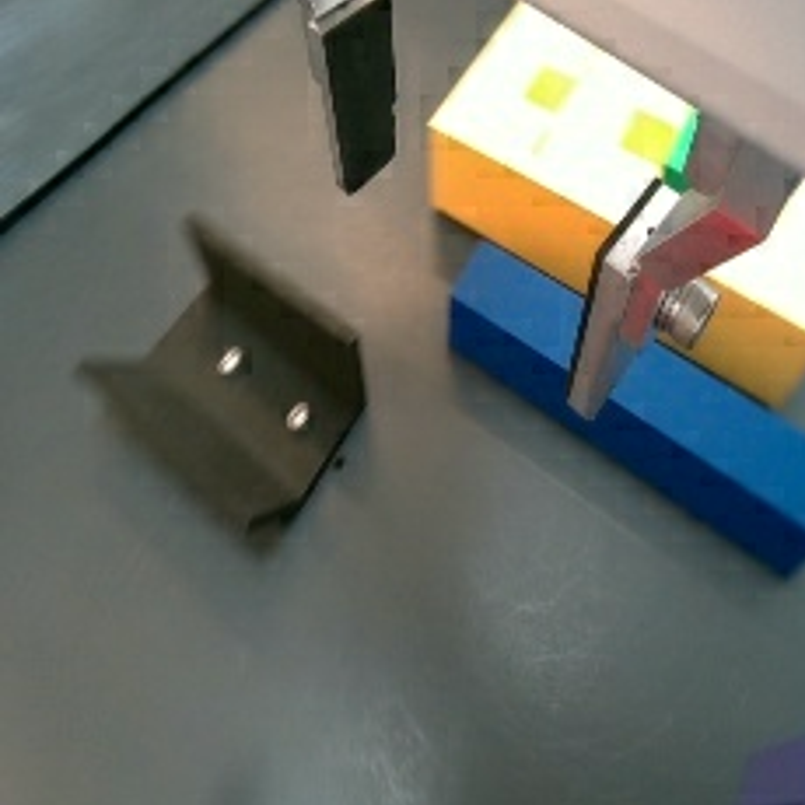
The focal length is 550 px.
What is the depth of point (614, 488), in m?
0.288
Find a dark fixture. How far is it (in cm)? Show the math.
Position in the image: (229, 383)
Endpoints: (167, 334), (335, 460)
Apparent size = √((335 − 167)² + (460 − 334)²) = 210 px
Physical size ≈ 12.1 cm
Depth = focal length × physical size ÷ apparent size = 550 × 12.1 ÷ 210 = 31.7 cm
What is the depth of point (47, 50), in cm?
37.6
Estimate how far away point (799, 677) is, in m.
0.250
